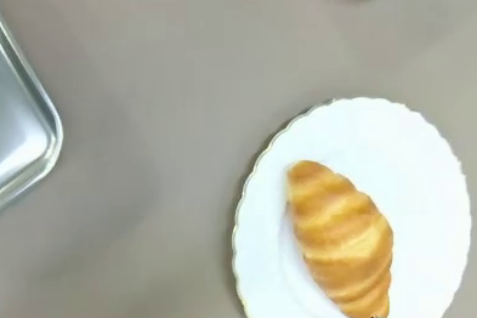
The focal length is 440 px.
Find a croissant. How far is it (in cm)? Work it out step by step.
Pixel: (344, 233)
Opposite edges: (303, 258), (384, 218)
Size in pixels = √((384 - 303)² + (258 - 218)²) = 90 px
Real size ≈ 6.5 cm
Depth = focal length · real size / size in pixels = 440 · 6.5 / 90 = 31.8 cm
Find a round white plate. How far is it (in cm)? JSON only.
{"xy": [376, 142], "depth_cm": 32.3}
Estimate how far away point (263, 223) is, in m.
0.310
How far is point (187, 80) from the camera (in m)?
0.300
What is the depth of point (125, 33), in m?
0.286
